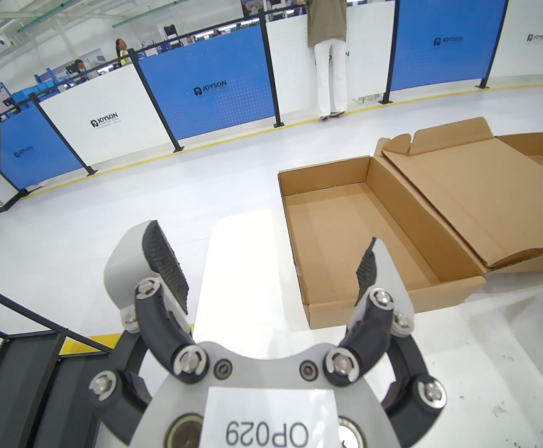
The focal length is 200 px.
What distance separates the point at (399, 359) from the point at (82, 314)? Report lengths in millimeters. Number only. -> 1674
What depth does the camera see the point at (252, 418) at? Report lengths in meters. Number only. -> 0.048
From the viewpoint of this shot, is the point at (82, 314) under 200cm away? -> Yep.
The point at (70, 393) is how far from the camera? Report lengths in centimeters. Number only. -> 71.5
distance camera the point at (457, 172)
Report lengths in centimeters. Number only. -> 37.3
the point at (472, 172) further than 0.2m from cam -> Yep.
